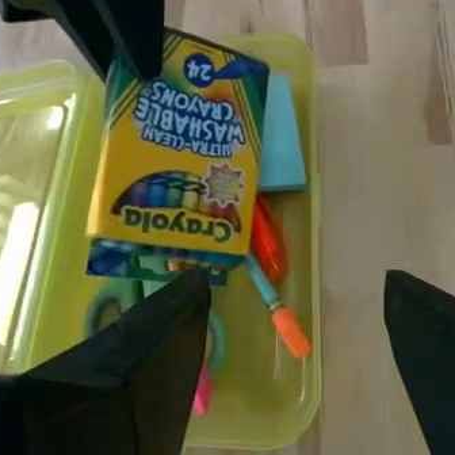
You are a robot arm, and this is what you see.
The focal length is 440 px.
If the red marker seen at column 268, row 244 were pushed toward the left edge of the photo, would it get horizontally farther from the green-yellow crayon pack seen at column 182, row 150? no
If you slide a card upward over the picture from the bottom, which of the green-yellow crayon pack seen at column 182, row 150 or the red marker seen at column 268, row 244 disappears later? the green-yellow crayon pack
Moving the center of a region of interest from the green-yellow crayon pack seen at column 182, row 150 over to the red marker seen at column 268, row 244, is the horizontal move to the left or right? right
